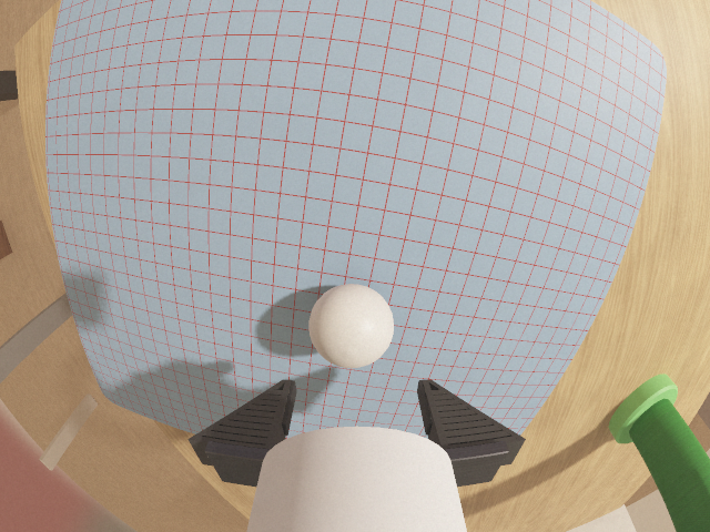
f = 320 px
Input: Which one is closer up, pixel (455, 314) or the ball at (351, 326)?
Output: The ball at (351, 326).
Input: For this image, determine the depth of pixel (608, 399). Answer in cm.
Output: Approx. 22.1 centimetres.
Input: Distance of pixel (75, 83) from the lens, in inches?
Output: Approx. 4.9 inches.
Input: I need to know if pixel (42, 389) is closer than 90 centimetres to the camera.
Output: No.
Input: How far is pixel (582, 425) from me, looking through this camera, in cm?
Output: Approx. 23.5 centimetres.
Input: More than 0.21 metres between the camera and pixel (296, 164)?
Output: No.
